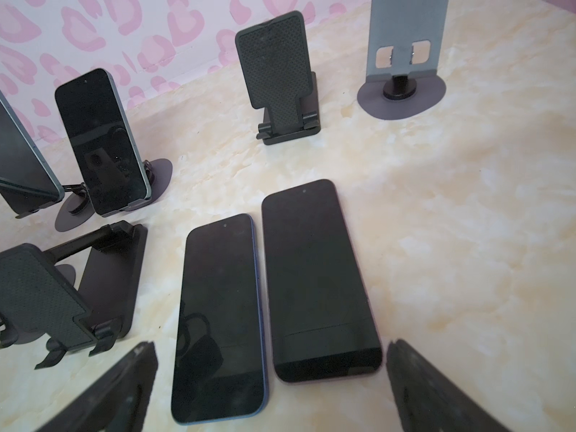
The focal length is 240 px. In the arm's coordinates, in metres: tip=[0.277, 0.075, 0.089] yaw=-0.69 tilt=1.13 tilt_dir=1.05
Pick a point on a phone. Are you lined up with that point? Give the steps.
Phone: pixel (219, 369)
Spot straight below the gripper: (307, 373)
Error right in the image ~ -0.061 m
Error up in the image ~ 0.004 m
Image right, in the arm's axes = (cos(yaw), sin(yaw)) = (cos(-0.69), sin(-0.69)) = (0.771, -0.637)
Image up, in the arm's axes = (-sin(yaw), cos(yaw)) = (0.637, 0.771)
Move = error right * image right + error up * image up = -0.061 * (0.771, -0.637) + 0.004 * (0.637, 0.771) = (-0.044, 0.042) m
Target = tip + move = (0.277, 0.075) + (-0.044, 0.042) = (0.233, 0.117) m
Length of the move = sqrt((-0.044)**2 + 0.042**2) = 0.061 m
Lined up (within 0.02 m)? 0.061 >= 0.02, so no
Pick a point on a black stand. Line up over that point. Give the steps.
Black stand: pixel (75, 212)
Spot straight below the gripper: (307, 373)
Error right in the image ~ -0.316 m
Error up in the image ~ 0.194 m
Image right, in the arm's axes = (cos(yaw), sin(yaw)) = (cos(-0.69), sin(-0.69)) = (0.771, -0.637)
Image up, in the arm's axes = (-sin(yaw), cos(yaw)) = (0.637, 0.771)
Move = error right * image right + error up * image up = -0.316 * (0.771, -0.637) + 0.194 * (0.637, 0.771) = (-0.120, 0.351) m
Target = tip + move = (0.277, 0.075) + (-0.120, 0.351) = (0.157, 0.426) m
Length of the move = sqrt((-0.120)**2 + 0.351**2) = 0.371 m
Lined up to begin with (within 0.02 m)? 0.371 >= 0.02, so no
